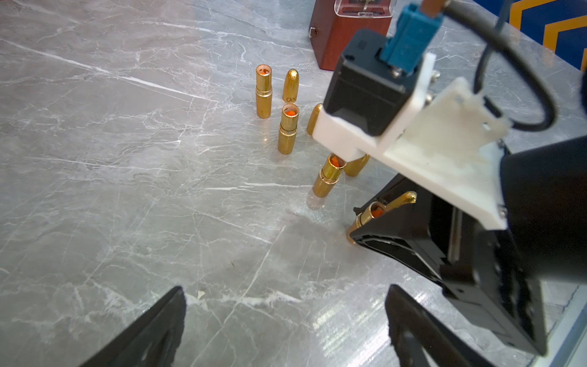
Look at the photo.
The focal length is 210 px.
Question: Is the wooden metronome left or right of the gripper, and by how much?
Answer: 6.6 centimetres right, approximately.

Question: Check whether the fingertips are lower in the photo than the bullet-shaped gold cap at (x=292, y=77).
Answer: Yes.

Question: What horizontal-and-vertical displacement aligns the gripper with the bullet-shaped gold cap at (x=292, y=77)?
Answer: Correction is 0.6 centimetres right and 7.9 centimetres up.

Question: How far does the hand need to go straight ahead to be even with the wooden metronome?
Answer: I'd say 25.4 centimetres.

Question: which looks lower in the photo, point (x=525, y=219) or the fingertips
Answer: In the photo, the fingertips appear lower than point (x=525, y=219).

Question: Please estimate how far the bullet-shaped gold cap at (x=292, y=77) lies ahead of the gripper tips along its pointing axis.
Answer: I'd say 21.0 centimetres.

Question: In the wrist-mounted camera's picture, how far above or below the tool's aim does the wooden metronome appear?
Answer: 14.2 centimetres up relative to the gripper axis.

